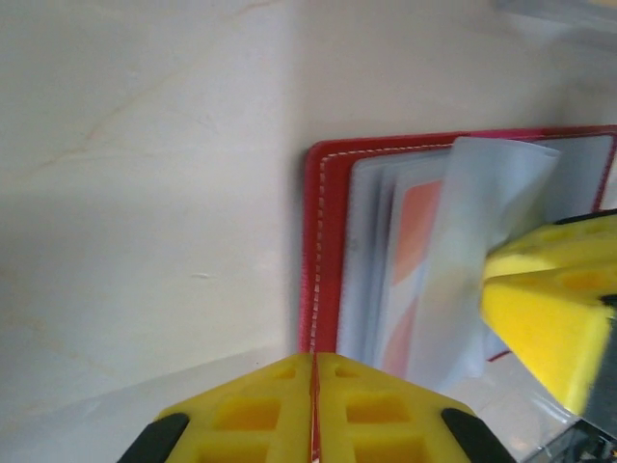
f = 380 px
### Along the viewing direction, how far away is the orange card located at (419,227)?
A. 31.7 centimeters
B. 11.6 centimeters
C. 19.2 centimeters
B.

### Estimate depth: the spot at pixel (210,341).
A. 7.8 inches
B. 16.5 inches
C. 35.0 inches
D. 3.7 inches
D.

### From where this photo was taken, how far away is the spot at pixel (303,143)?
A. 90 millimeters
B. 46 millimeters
A.

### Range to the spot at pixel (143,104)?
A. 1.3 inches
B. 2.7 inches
B.

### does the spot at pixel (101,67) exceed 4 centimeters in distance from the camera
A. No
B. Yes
B.

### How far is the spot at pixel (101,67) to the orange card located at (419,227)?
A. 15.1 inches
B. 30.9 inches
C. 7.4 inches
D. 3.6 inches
D.

